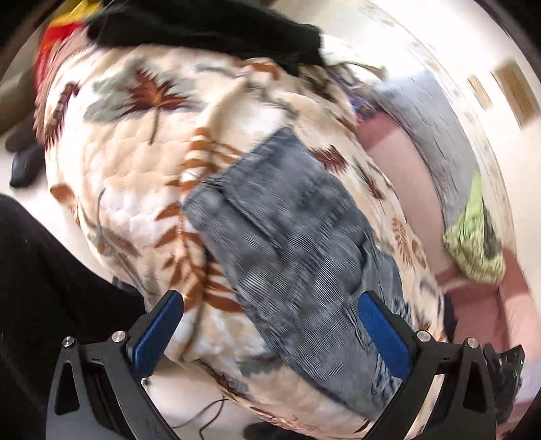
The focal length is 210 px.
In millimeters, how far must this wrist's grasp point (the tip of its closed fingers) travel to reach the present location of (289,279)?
15

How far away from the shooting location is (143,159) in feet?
0.45

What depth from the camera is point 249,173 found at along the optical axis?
152 mm

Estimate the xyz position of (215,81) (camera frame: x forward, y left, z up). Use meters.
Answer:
(0.216, 0.072, 0.202)

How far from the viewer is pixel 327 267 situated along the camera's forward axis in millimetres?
158

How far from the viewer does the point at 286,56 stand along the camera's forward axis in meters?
0.40

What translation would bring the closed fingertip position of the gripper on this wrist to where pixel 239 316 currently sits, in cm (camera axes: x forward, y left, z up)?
(2.1, 2.3, -3.0)

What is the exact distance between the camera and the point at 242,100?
23.2cm

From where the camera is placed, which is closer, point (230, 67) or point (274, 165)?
point (274, 165)

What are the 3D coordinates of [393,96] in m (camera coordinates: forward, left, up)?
(0.508, -0.432, 0.474)

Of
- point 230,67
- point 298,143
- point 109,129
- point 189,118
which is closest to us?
point 109,129

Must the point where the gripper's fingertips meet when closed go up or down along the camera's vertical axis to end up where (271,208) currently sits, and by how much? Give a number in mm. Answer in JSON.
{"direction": "up", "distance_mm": 52}

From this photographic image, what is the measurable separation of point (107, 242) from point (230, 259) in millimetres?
159

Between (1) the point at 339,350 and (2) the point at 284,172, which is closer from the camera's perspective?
(1) the point at 339,350

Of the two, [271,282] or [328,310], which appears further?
[328,310]

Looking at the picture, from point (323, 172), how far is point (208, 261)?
0.14m

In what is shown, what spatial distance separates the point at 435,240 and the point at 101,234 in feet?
3.16

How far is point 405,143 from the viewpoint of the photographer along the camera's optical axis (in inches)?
22.87

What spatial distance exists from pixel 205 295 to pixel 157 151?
12.2 centimetres

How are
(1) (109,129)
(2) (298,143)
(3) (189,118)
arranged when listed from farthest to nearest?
(2) (298,143), (3) (189,118), (1) (109,129)

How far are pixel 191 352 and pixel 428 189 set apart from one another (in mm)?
843

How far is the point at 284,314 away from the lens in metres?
0.12

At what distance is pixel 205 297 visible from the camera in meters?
0.15

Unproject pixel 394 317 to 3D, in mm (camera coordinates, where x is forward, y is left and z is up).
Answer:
(75, -55, -38)

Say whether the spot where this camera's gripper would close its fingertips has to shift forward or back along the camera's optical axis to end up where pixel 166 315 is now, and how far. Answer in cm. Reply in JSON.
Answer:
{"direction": "back", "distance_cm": 4.8}

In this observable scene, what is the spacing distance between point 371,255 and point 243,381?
0.20 m

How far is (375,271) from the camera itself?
23.2 centimetres
